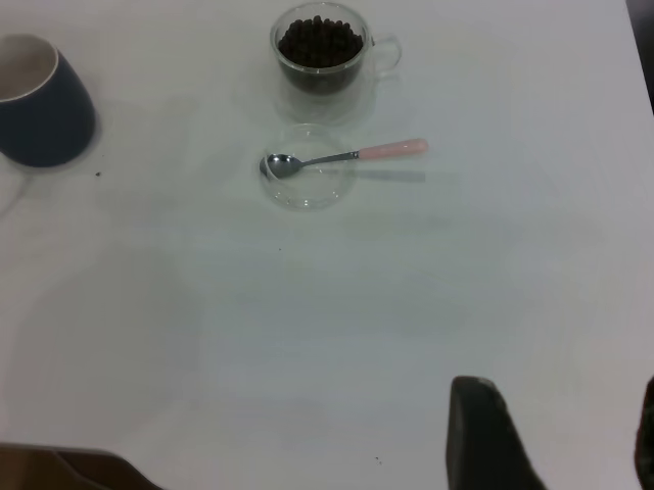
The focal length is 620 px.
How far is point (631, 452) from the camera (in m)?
0.444
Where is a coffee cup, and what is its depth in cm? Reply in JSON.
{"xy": [320, 52], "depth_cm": 54.2}
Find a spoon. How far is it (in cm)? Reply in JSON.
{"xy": [353, 156], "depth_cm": 56.5}
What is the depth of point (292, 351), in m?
0.483
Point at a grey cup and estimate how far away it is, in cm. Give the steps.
Location: (41, 103)
Opposite edges: (49, 42), (49, 167)
Size in pixels = 167 − 42 = 125 px
True size ≈ 10.7 cm
Depth = focal length × true size ÷ size in pixels = 620 × 10.7 ÷ 125 = 53.1 cm
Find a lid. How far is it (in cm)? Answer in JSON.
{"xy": [308, 186], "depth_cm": 55.6}
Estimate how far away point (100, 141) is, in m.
0.585
